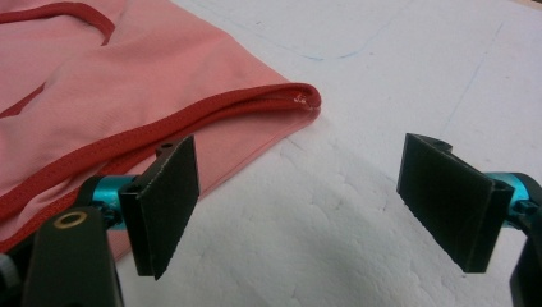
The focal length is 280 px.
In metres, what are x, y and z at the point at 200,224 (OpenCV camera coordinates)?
(-0.029, 0.030, 0.116)

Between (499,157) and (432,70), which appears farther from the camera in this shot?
(432,70)

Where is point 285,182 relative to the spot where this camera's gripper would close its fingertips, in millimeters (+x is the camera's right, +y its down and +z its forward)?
(-2, 7, 18)

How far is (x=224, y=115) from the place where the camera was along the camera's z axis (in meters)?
0.15

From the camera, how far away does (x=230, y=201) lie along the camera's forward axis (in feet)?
0.40

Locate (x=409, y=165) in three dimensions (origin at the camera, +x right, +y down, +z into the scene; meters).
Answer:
(0.047, 0.004, 0.093)

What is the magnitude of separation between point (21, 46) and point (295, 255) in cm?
20.9

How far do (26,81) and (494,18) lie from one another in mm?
343

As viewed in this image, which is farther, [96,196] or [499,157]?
[499,157]

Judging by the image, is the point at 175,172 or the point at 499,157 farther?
the point at 499,157

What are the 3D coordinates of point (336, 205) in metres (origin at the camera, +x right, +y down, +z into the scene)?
(0.030, 0.023, 0.124)

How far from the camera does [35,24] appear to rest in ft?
0.63

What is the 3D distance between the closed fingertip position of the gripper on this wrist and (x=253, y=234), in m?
0.03

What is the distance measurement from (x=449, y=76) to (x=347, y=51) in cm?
6.9

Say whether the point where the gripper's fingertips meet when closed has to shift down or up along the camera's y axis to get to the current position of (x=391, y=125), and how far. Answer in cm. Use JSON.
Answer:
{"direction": "up", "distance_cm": 2.2}

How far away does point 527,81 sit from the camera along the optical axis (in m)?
0.18

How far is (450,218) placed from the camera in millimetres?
76

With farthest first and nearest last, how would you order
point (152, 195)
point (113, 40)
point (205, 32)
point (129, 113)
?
1. point (205, 32)
2. point (113, 40)
3. point (129, 113)
4. point (152, 195)

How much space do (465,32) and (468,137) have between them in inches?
4.58

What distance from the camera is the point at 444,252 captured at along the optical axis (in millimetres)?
113

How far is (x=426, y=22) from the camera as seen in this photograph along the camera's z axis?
0.735ft

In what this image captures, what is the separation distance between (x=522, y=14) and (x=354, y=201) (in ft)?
0.82

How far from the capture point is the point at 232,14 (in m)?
0.22

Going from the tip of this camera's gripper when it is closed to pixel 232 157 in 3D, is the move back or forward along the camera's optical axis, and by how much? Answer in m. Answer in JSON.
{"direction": "forward", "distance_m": 0.024}

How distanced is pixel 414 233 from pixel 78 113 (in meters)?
0.16

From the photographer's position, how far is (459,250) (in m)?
0.07

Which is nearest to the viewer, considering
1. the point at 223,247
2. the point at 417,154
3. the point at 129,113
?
the point at 417,154
